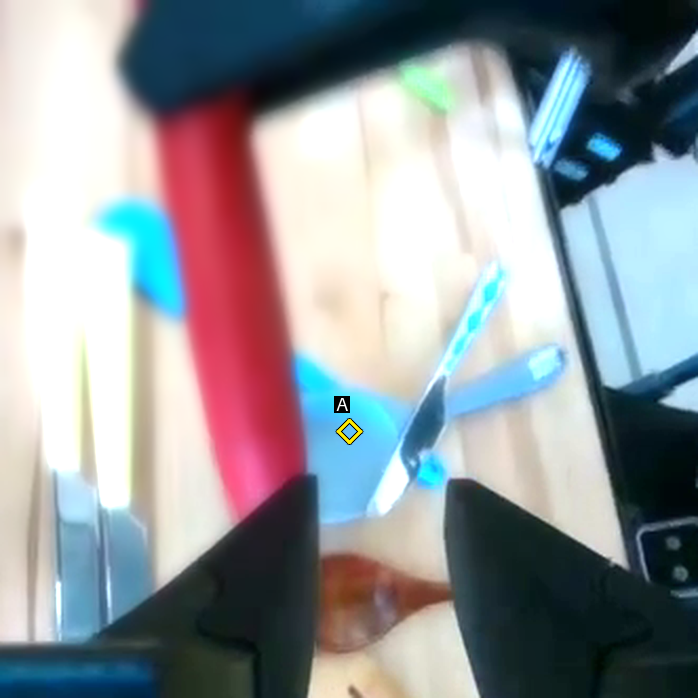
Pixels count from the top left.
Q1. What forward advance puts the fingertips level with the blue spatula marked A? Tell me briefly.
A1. Estimated 18.8cm.

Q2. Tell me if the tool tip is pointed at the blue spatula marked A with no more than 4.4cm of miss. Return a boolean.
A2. false

